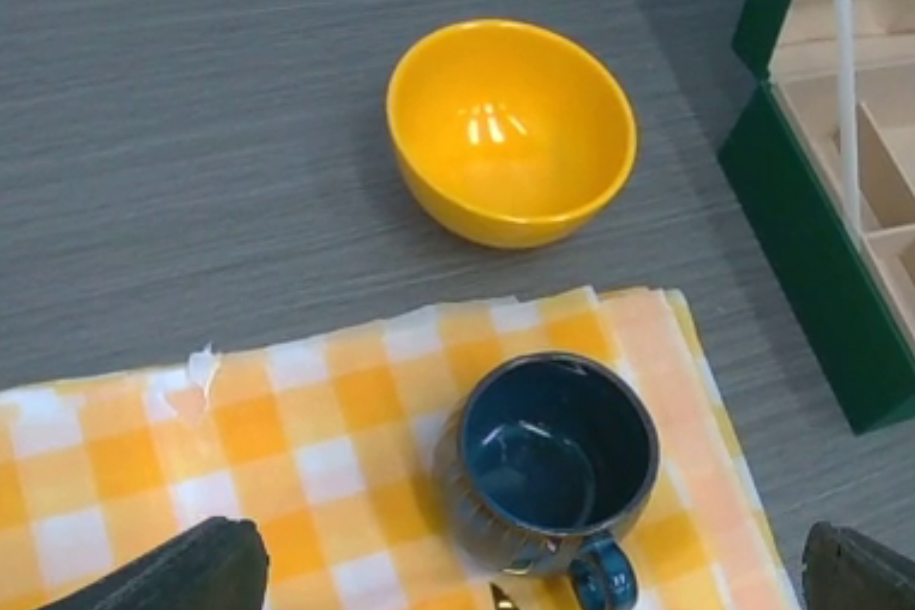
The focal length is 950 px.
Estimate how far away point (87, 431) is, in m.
0.371
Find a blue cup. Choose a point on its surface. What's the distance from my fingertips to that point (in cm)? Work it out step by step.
Where the fingertips would meet: pixel (531, 541), depth ~ 14.9 cm
Blue cup: pixel (546, 450), depth ~ 41.0 cm
Ahead = object depth - fingertip depth = 41.0 - 14.9 = 26.1 cm
Right of the fingertips ~ 0.1 cm
Down from the fingertips ~ -0.7 cm
Straight-line distance = sqrt(ahead**2 + right**2 + down**2) = sqrt(26.1**2 + 0.1**2 + (-0.7)**2) = 26.1 cm
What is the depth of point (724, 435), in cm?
43.6
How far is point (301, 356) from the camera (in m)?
0.404
